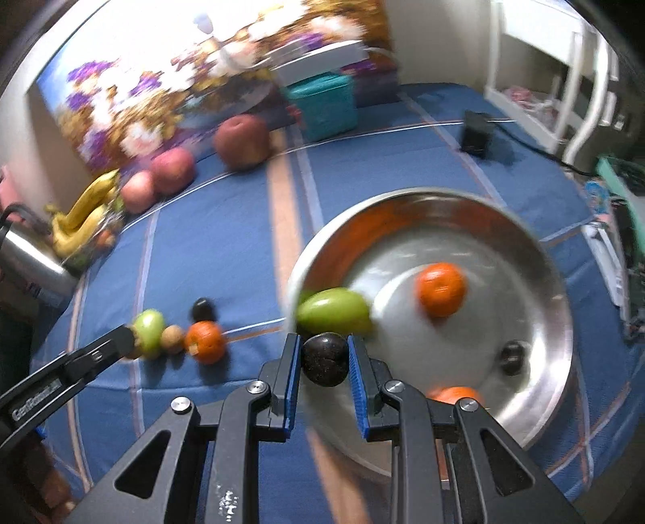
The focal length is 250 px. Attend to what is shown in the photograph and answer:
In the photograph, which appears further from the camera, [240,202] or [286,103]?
[286,103]

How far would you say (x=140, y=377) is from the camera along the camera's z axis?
0.204 m

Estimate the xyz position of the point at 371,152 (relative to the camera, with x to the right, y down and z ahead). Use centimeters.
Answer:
(6.2, -15.2, 27.1)

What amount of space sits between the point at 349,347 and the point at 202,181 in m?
0.329

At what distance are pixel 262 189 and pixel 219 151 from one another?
0.284 ft

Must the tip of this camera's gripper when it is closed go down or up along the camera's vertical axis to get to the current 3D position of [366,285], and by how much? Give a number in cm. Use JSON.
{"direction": "up", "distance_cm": 3.0}

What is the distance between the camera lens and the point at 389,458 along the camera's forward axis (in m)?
0.125

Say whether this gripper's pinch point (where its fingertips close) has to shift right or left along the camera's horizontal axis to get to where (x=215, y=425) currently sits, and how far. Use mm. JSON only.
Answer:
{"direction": "left", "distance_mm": 35}

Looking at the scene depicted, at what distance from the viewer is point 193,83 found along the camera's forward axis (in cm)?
24.6

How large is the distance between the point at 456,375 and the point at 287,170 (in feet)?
0.924

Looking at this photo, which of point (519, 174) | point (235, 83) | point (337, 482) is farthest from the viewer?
point (235, 83)

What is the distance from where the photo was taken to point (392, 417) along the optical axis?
0.068 metres

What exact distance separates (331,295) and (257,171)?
0.219 m

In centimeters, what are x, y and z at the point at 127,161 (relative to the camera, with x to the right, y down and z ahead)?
(-34.8, -20.8, 30.6)

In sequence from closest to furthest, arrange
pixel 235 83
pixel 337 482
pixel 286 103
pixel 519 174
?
pixel 337 482, pixel 519 174, pixel 235 83, pixel 286 103

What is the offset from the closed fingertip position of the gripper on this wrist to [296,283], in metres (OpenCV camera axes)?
(-0.019, -0.032, 0.050)

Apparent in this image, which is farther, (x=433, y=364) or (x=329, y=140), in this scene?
(x=329, y=140)

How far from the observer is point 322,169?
272 mm

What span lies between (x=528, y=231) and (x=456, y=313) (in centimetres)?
10.1

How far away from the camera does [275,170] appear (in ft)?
0.944

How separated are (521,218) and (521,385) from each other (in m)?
0.171

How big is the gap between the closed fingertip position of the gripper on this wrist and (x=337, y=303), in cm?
3.8

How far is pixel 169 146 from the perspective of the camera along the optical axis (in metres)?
0.316

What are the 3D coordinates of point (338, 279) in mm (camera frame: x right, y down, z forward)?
(14, 2, 200)

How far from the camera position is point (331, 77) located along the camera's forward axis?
233 millimetres

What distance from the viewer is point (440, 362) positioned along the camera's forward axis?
0.164 m

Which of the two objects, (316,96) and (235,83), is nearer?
(316,96)
